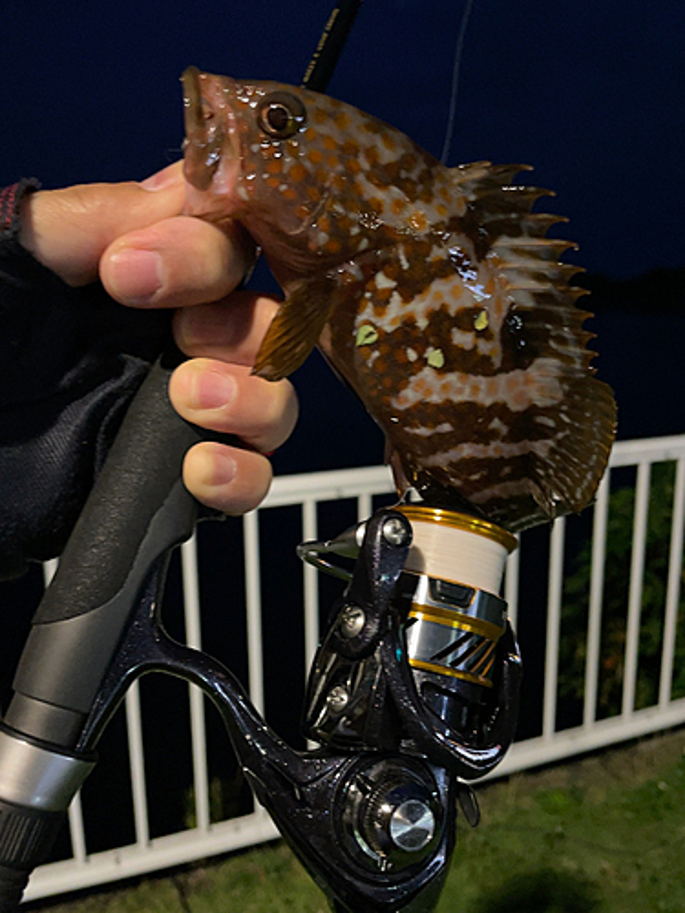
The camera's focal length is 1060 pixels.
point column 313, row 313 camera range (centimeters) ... 86.5
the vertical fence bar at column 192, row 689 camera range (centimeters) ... 209.7
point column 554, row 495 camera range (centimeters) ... 89.8
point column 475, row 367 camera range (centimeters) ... 87.4
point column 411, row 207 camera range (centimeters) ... 86.0
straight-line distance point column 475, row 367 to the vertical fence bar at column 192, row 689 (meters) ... 1.396
